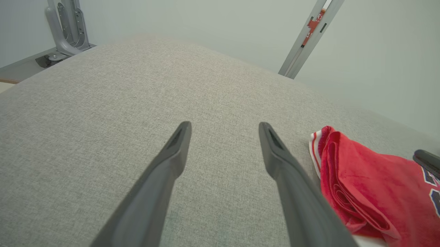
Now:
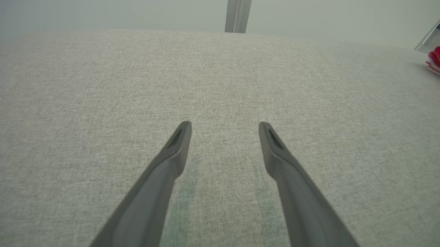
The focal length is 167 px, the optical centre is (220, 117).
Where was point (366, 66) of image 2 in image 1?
[378, 130]
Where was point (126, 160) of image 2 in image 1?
[230, 121]
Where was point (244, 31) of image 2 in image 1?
[294, 77]
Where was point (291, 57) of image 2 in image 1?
[325, 106]
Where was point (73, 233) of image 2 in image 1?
[207, 138]
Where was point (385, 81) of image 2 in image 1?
[387, 144]
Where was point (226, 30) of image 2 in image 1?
[280, 72]
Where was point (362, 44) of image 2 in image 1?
[384, 117]
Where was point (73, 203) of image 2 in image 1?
[208, 128]
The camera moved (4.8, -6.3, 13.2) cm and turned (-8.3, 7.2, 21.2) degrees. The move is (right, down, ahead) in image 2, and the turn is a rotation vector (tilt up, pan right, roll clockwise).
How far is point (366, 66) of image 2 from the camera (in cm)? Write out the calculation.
Match in image 1: (378, 130)
Lens distortion: too large to triangulate
Depth ≈ 26.5 cm
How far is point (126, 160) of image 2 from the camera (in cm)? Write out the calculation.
Match in image 1: (230, 121)
Lens distortion: small
With the camera's turn undone = (230, 121) rotated by (8.3, -7.2, -21.2) degrees = (206, 97)
Disparity in x = 206 - 126 = 80 px
Pixels from centre = 206 - 220 = -14 px
Depth = (focal length × move right - pixels from centre × move ahead) / disparity = (167 × 4.8 - (-14) × 13.2) / 80 = (801.6 - (-184.8)) / 80 = 986.4 / 80 = 12.3 cm
